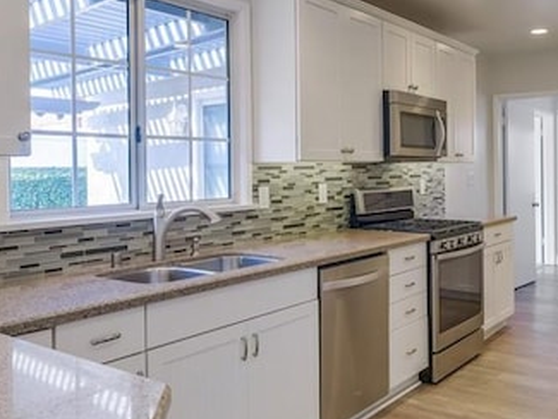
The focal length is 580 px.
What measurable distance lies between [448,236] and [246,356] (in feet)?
5.81

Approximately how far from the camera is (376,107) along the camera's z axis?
358 centimetres

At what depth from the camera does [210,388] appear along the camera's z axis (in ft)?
7.15

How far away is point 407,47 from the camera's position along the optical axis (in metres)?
3.84

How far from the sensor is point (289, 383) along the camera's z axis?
2514 mm

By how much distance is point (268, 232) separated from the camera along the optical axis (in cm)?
333

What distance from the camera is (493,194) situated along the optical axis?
5884 millimetres

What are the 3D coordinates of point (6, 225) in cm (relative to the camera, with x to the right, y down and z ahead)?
(-97, 5, 224)

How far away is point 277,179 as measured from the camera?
11.1ft

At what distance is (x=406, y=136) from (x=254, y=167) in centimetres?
112

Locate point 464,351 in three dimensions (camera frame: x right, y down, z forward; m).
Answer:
(1.22, 0.92, 3.71)

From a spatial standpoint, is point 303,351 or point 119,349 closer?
point 119,349

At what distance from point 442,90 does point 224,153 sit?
1.92 metres

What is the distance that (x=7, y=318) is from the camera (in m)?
1.70

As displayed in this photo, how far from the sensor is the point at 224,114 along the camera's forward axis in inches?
126

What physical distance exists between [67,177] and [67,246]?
30 centimetres

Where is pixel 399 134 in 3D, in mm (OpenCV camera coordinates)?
(785, -487, 3663)

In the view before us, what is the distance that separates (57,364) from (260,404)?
1234 millimetres

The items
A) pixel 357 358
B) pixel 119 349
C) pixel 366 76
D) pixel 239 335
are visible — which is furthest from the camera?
pixel 366 76

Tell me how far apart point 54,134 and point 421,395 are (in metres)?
2.36

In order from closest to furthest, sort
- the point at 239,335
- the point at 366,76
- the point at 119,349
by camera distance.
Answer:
the point at 119,349, the point at 239,335, the point at 366,76

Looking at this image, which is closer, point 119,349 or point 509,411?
point 119,349
